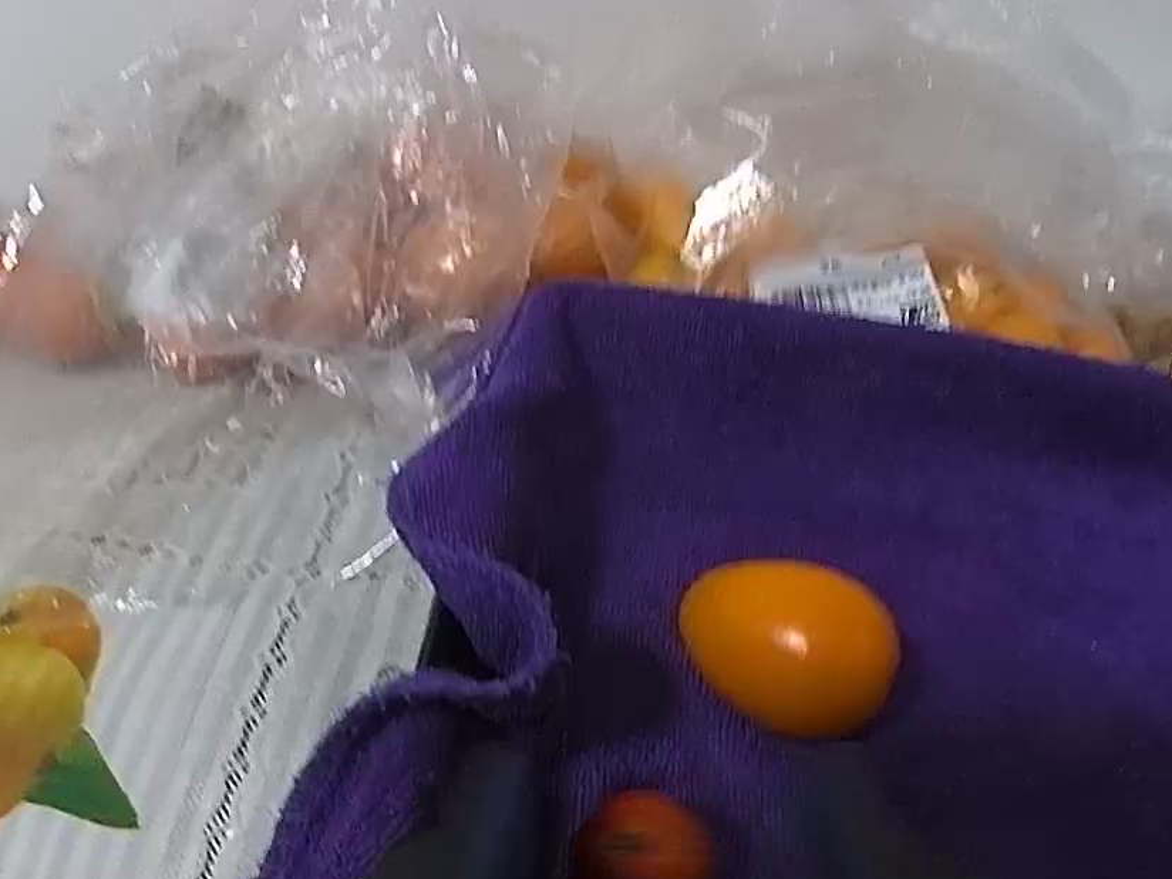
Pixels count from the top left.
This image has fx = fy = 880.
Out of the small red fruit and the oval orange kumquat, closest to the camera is the small red fruit.
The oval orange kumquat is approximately 42 mm in width.
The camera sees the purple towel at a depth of 219 mm.
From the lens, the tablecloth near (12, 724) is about 146 mm away.
